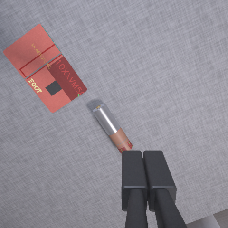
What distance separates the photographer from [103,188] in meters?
0.274

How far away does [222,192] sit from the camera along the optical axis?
275 millimetres

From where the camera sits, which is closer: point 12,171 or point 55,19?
point 55,19

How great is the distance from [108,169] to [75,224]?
0.111 m

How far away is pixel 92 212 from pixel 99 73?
0.206 meters

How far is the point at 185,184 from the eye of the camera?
0.890ft

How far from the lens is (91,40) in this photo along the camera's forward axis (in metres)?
0.211

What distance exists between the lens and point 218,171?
0.264 m

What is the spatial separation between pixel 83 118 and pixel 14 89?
0.088 metres

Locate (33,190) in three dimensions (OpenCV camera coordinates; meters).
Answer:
(-0.114, 0.108, 0.275)

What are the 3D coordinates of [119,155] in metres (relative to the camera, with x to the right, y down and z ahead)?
(0.007, 0.056, 0.257)

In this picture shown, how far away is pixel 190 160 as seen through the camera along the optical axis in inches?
10.17

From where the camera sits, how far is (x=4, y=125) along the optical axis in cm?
24.5

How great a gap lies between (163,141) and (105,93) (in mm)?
99

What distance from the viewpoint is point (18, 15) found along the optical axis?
20.5cm

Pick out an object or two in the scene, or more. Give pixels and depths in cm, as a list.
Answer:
- battery (112, 128): 22.5 cm
- card (45, 68): 22.1 cm
